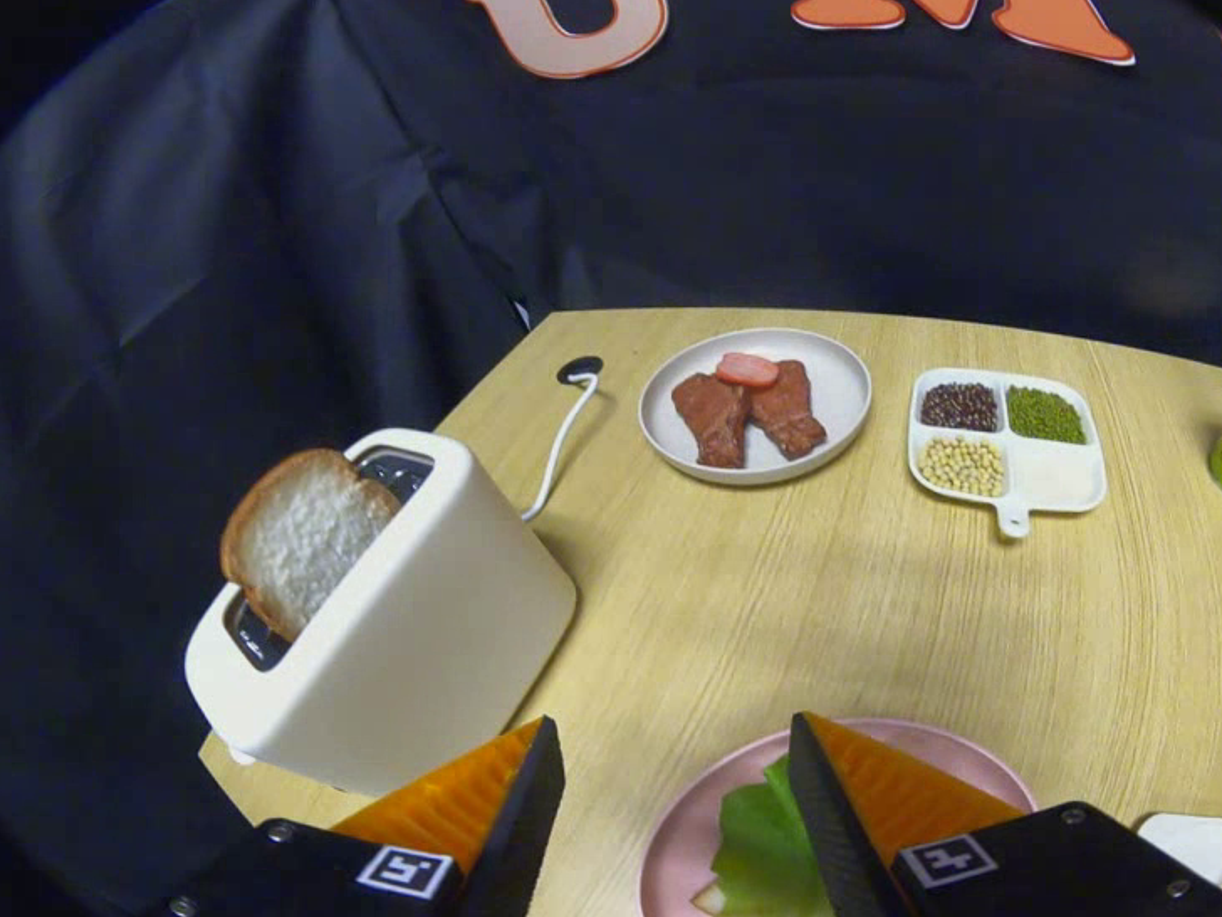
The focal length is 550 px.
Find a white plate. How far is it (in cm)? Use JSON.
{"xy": [838, 377], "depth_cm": 47.4}
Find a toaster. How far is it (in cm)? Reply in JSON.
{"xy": [361, 701], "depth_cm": 21.4}
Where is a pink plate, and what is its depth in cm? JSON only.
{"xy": [682, 847], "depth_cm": 23.0}
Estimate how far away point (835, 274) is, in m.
0.65
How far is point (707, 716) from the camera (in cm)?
30.2
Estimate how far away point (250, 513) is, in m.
0.20
